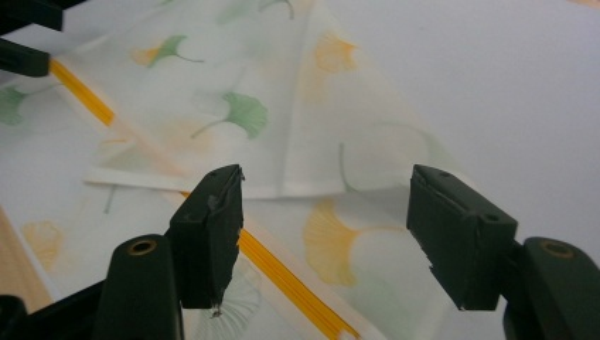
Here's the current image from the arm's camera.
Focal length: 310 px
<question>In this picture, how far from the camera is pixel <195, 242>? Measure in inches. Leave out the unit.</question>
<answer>2.7</answer>
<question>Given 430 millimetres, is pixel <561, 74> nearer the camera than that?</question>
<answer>yes</answer>
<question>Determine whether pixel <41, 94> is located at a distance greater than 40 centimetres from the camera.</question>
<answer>no</answer>
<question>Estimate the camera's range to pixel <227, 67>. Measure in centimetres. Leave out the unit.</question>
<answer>28.8</answer>
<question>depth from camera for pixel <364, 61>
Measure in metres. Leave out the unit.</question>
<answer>0.282</answer>
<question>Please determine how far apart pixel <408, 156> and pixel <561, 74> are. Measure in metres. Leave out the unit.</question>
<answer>0.167</answer>
